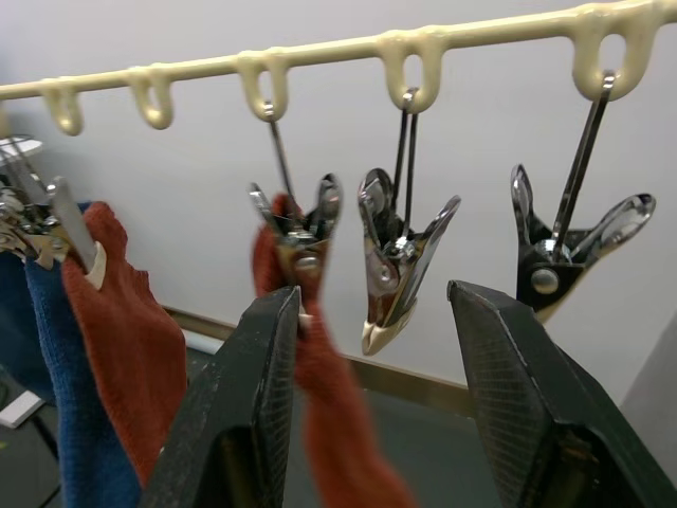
What is the true 3D distance from the point at [581, 39] to the point at [549, 431]?
Answer: Approx. 0.150 m
How far do you reckon the point at [512, 431] is from the point at [469, 350]?
Answer: Approx. 0.027 m
What's the range from the camera to the point at [512, 431]?
Answer: Approx. 0.071 m
Does the point at [471, 336] fall at a range of less than 0.06 m from the camera? Return a boolean.
Answer: False
Estimate the camera's range to the point at [469, 350].
Answer: Approx. 0.096 m
Would you say the point at [581, 39] or the point at [578, 396] is farther from the camera?
Answer: The point at [581, 39]
